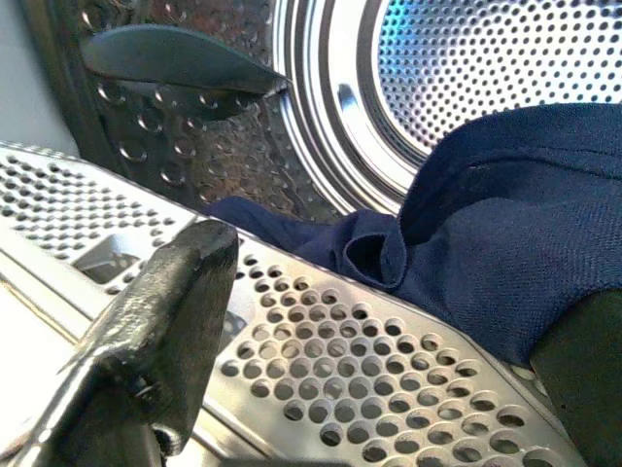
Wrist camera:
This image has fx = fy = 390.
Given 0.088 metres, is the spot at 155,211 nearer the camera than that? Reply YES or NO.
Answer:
NO
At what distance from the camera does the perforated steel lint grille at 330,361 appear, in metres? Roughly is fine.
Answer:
0.11 metres
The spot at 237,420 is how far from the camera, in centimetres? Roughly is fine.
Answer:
9 centimetres
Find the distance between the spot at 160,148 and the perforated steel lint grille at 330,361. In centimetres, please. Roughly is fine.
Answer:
38 centimetres
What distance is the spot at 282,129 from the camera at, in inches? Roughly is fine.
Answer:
22 inches
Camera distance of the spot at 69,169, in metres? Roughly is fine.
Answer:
0.19 metres
